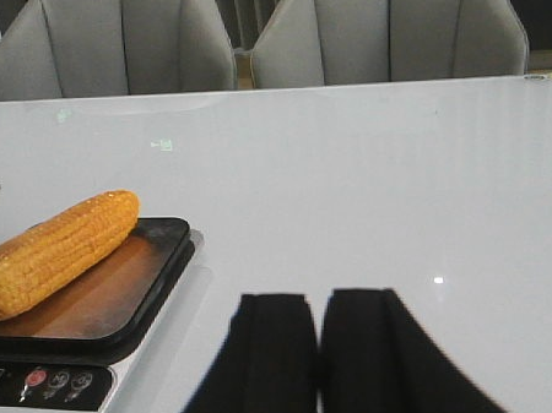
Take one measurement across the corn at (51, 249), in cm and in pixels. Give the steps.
Real span ~ 4.2 cm
Edge pixels: (37, 226), (70, 279)
Span in pixels = sqrt((70 - 37)**2 + (279 - 226)**2) = 62 px
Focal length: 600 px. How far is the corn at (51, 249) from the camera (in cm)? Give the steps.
Depth = focal length * real span / span in pixels = 600 * 4.2 / 62 = 40.6 cm
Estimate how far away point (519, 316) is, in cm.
38.8
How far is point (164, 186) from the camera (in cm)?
61.9
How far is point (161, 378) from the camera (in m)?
0.36
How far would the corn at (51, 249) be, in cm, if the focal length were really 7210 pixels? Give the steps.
Depth = focal length * real span / span in pixels = 7210 * 4.2 / 62 = 488.4 cm
